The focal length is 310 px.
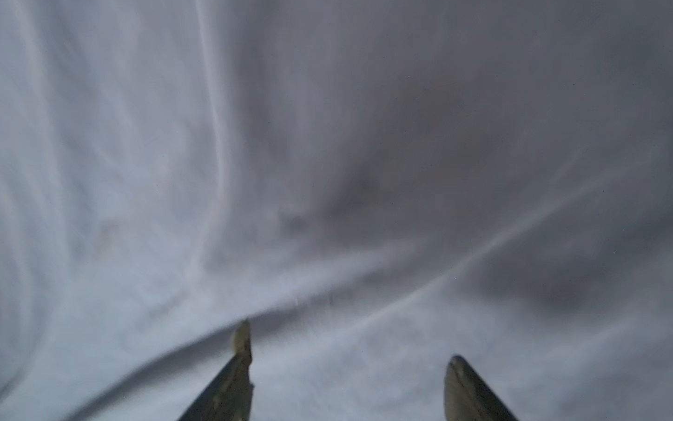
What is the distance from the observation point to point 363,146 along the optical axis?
0.350 feet

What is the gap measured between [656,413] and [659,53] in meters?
0.11

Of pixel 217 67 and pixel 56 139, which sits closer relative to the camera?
pixel 217 67

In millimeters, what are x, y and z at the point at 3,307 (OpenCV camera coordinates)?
(-209, 56, 212)

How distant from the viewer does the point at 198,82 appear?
115mm

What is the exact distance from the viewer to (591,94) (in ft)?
0.27

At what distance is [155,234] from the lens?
0.488 ft

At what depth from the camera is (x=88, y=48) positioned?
0.12m

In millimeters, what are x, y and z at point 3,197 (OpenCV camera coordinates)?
(-172, -8, 171)

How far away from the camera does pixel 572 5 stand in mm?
76

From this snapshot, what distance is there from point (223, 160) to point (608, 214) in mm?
133

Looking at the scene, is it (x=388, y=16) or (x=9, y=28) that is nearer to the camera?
(x=388, y=16)

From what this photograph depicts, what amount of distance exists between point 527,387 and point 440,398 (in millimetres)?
34

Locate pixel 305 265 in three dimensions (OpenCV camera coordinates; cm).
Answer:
(-1.3, 2.1, 13.2)

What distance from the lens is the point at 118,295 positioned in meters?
0.17

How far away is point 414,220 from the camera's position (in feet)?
0.36

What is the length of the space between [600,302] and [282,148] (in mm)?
119

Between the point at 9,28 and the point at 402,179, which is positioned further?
the point at 9,28

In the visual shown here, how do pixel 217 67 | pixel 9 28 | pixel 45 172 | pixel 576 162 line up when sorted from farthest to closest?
pixel 45 172 → pixel 9 28 → pixel 217 67 → pixel 576 162

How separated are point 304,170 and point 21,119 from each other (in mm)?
138

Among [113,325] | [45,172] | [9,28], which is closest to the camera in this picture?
[9,28]

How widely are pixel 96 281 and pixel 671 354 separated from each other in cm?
24.5

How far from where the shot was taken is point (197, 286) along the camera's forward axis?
0.504 feet
